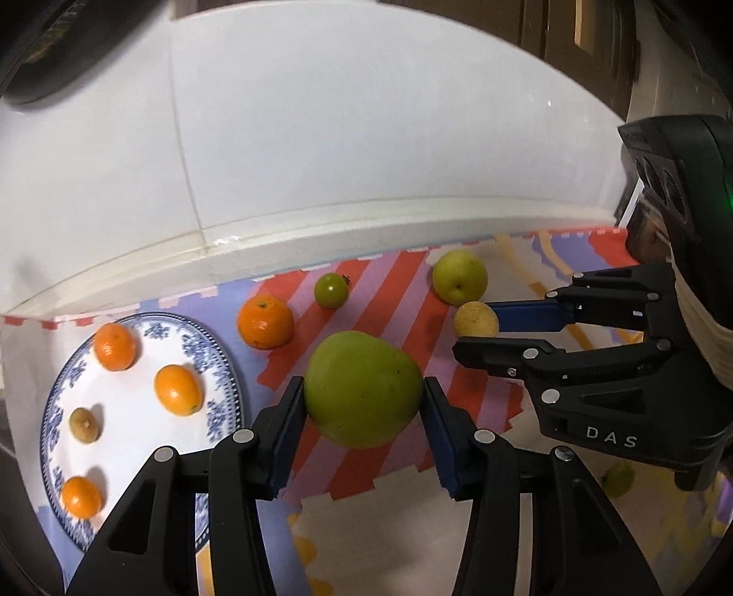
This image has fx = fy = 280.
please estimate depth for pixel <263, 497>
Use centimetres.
6.1 cm

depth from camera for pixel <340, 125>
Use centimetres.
18.7 cm

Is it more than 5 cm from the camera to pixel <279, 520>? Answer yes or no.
yes

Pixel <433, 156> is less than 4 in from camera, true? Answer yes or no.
no

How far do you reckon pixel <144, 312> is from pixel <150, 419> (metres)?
0.106 m

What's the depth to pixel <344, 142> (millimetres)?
199 mm

